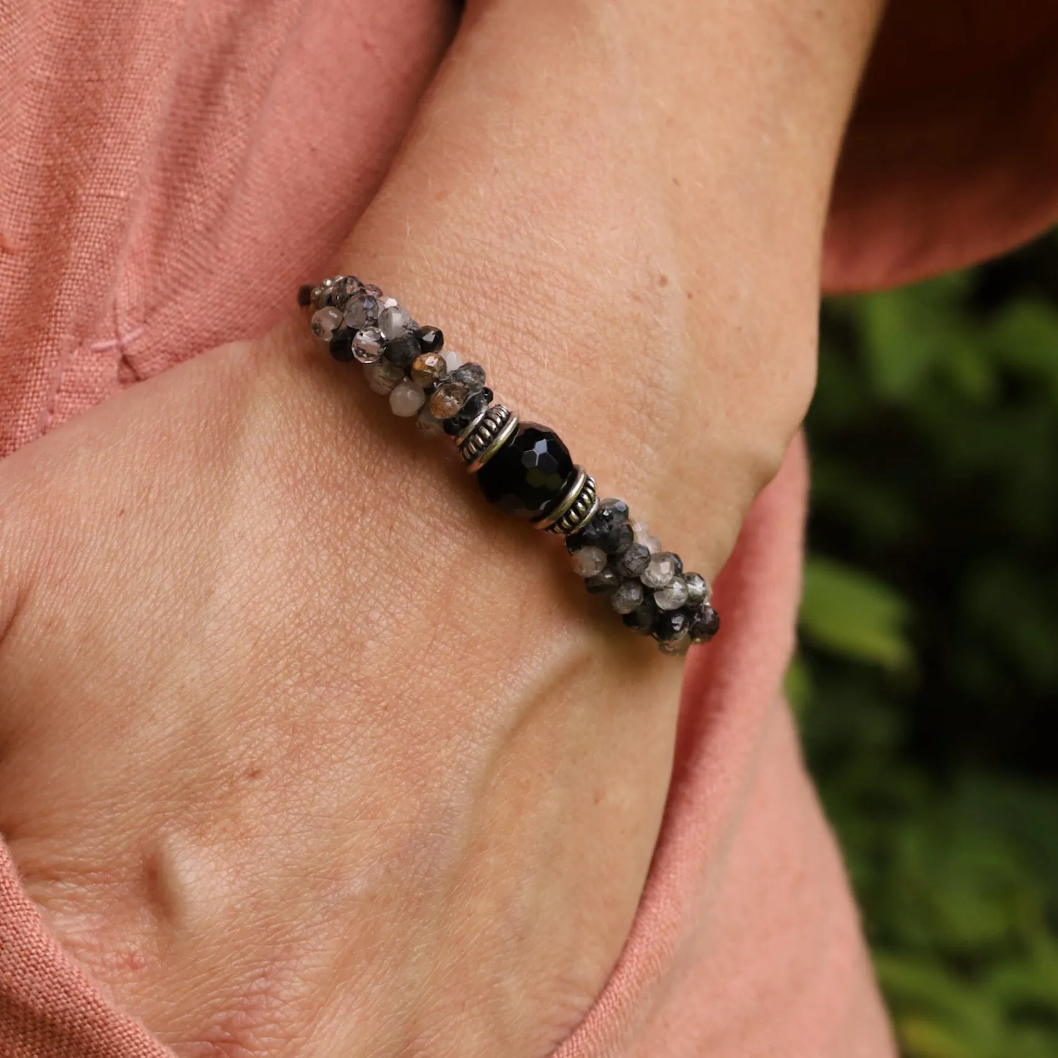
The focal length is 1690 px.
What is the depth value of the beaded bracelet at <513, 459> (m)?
That's 0.180 m.

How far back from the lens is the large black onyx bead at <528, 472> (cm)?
The depth is 18.1 cm.

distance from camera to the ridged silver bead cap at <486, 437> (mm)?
The ridged silver bead cap at <486, 437> sits about 182 mm away.

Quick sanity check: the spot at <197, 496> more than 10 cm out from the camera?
yes

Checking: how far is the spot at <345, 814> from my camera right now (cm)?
The depth is 17.9 cm.

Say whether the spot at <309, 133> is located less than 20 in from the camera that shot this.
yes

